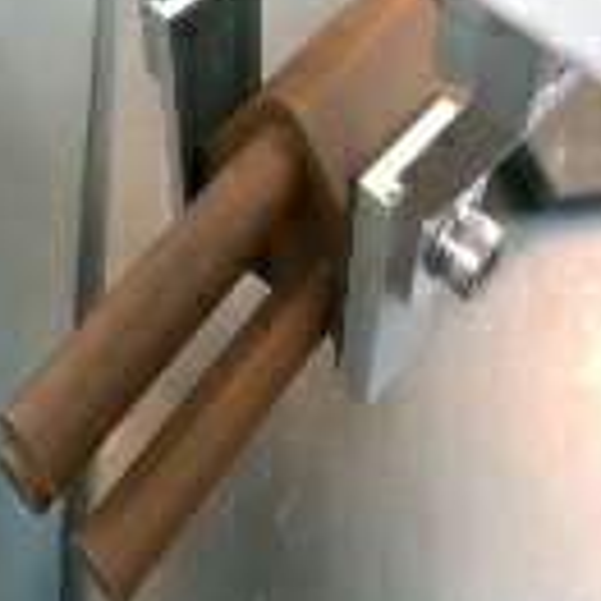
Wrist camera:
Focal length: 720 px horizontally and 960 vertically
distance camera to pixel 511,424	19.6 centimeters
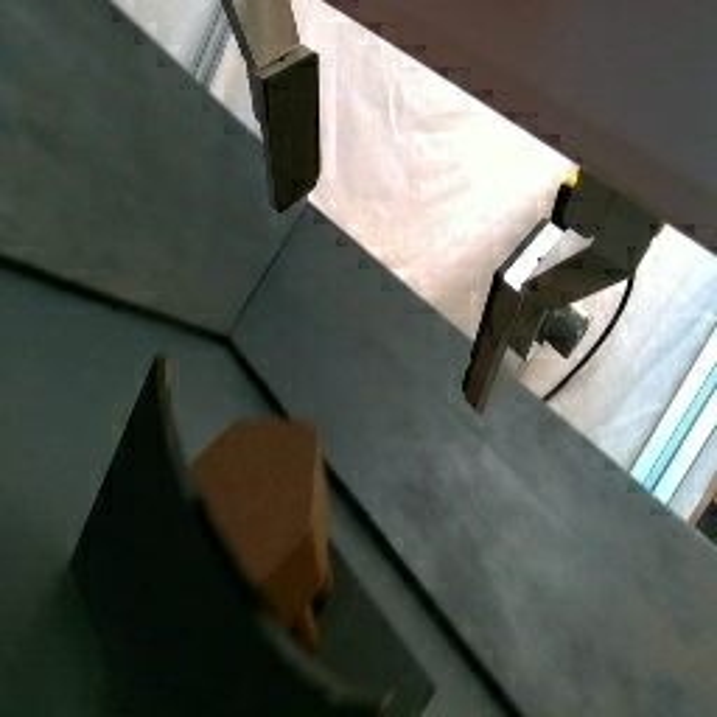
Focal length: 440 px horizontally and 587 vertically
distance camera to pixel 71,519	18.9 centimeters
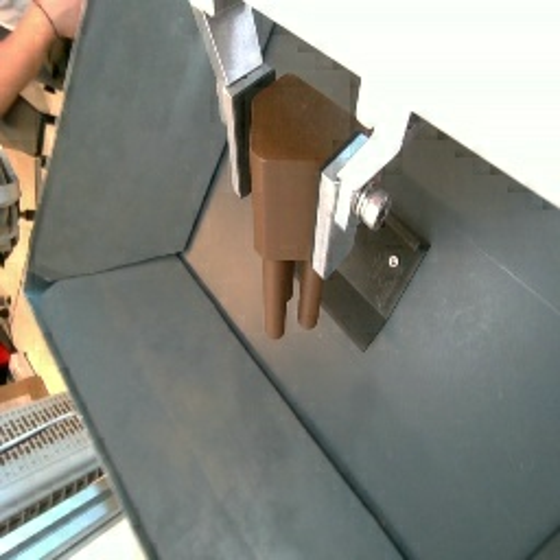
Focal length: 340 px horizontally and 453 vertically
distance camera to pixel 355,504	39.9 centimeters
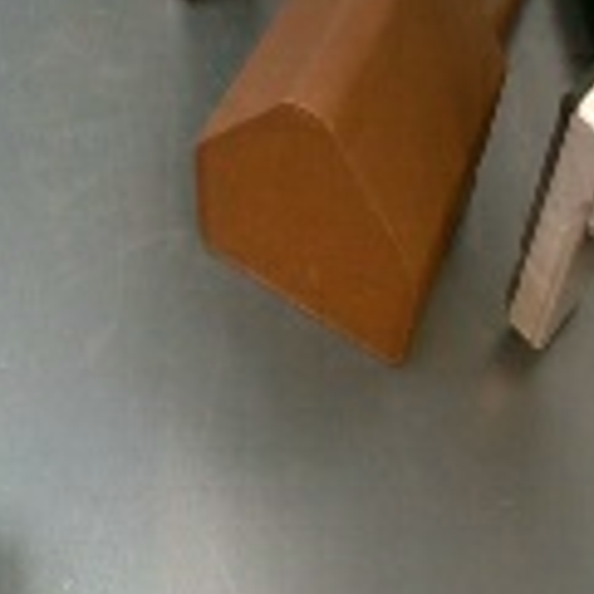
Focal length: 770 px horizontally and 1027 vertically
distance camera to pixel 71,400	12.6 centimeters
